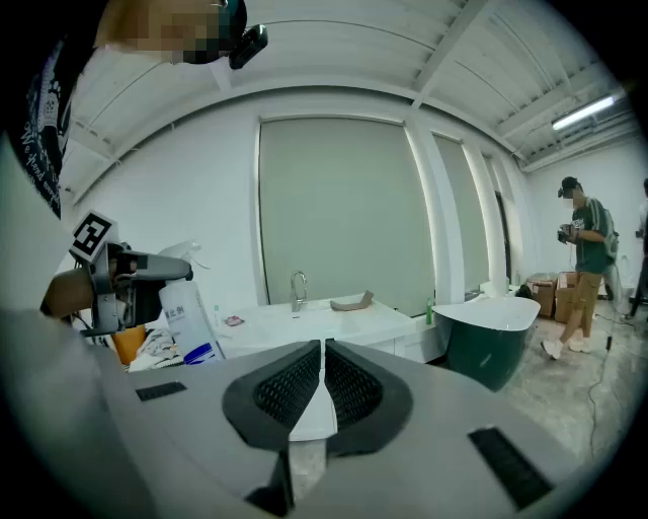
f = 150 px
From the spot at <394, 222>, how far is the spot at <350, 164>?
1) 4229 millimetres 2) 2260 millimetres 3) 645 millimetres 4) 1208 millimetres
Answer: 3
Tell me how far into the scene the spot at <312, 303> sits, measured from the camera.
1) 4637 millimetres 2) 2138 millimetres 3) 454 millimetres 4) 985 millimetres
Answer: 4
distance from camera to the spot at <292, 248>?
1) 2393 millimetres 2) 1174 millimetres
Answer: 2
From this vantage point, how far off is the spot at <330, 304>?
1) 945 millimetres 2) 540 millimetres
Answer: 1
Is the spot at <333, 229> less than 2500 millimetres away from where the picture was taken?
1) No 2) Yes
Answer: 2
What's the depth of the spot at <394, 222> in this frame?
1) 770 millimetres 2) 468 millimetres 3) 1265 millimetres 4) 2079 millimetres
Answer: 3
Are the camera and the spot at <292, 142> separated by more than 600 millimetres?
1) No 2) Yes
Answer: 2
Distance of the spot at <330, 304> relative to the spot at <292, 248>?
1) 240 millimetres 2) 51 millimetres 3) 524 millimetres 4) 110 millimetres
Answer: 3
